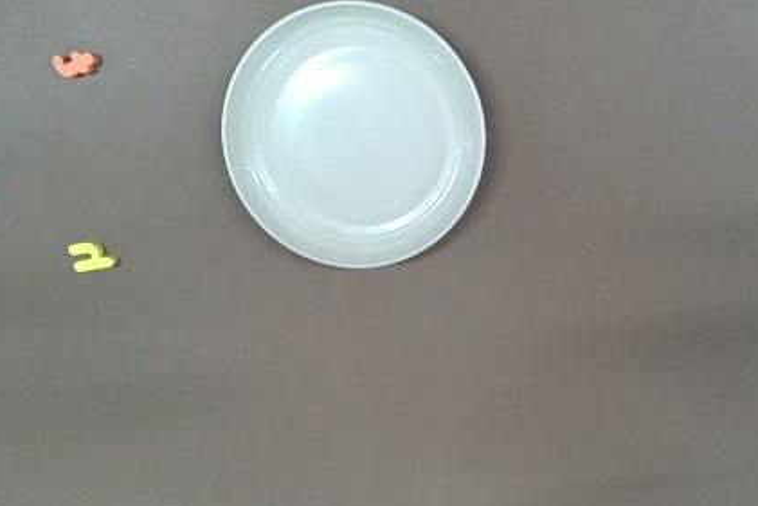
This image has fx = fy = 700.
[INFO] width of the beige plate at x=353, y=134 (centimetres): 20.1
